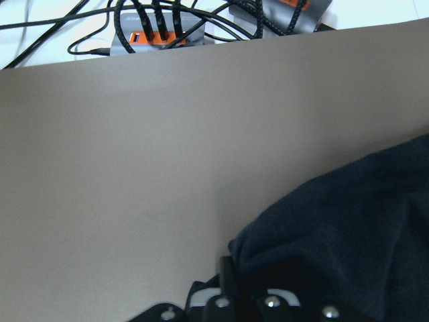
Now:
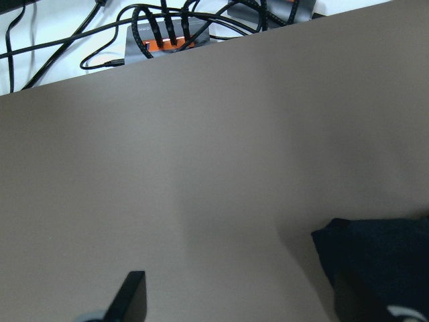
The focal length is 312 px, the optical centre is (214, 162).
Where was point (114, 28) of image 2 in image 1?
[106, 14]
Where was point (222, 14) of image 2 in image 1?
[219, 13]
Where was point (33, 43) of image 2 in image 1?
[26, 20]
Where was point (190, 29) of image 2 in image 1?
[182, 25]
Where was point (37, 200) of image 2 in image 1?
out of view
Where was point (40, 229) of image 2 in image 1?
out of view
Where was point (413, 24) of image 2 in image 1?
out of view
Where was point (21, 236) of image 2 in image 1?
out of view
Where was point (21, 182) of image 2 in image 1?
out of view
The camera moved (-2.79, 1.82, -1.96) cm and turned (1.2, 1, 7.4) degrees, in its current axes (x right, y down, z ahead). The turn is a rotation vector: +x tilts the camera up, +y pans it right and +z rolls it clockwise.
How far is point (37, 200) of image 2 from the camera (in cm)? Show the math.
Same point in image 1: out of view, so can't triangulate
Depth ~ 27.1 cm
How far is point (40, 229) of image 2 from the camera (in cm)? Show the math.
Same point in image 1: out of view, so can't triangulate
Depth ~ 26.1 cm
